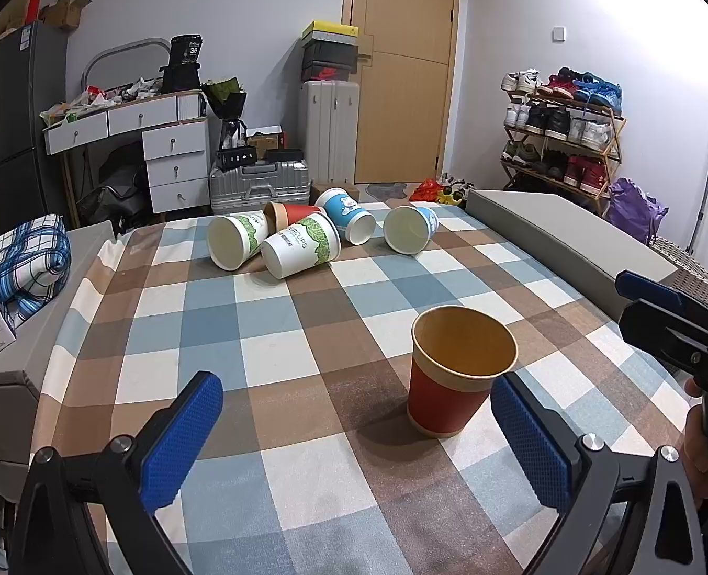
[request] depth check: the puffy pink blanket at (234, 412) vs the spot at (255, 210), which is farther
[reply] Not in the image
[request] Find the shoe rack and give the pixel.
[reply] (573, 140)
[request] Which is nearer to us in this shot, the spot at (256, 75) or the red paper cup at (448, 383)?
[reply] The red paper cup at (448, 383)
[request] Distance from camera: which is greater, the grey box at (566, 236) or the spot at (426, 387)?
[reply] The grey box at (566, 236)
